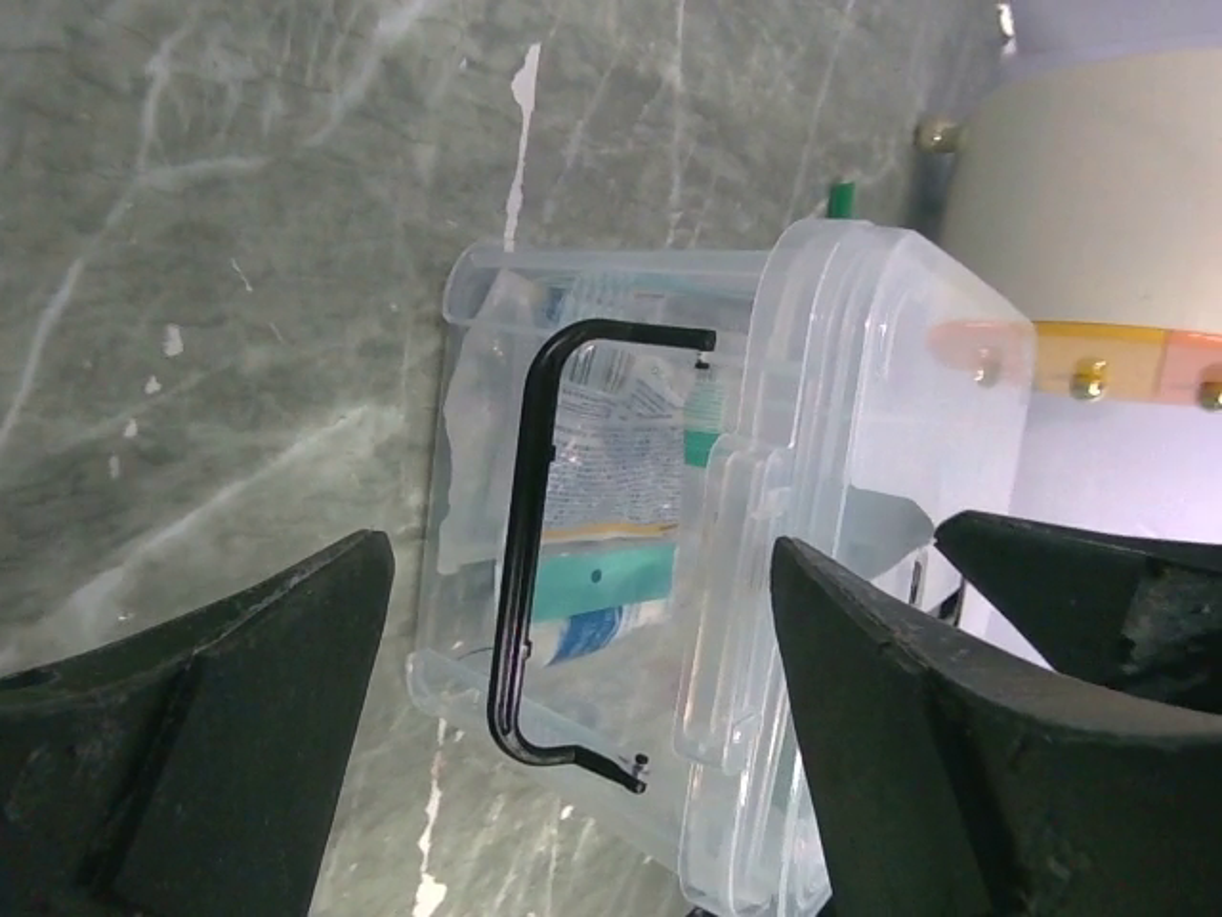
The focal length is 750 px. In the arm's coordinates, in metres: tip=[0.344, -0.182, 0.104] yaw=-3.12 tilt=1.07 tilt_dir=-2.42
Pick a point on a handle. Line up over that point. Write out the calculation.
Handle: at (541, 396)
Spot straight below the gripper: (504, 526)
Error right in the image ≈ 0.012 m
Error up in the image ≈ 0.028 m
Image right, in the arm's axes = (cos(yaw), sin(yaw)) = (cos(-3.12), sin(-3.12)) = (-1.000, -0.022)
Image up, in the arm's axes = (-sin(yaw), cos(yaw)) = (0.022, -1.000)
Move = error right * image right + error up * image up = 0.012 * (-1.000, -0.022) + 0.028 * (0.022, -1.000) = (-0.011, -0.028) m
Goal = tip + move = (0.344, -0.182) + (-0.011, -0.028) = (0.333, -0.210) m
Length of the move = sqrt((-0.011)^2 + (-0.028)^2) = 0.030 m
Lined up already (within 0.02 m)? 0.030 >= 0.02, so no
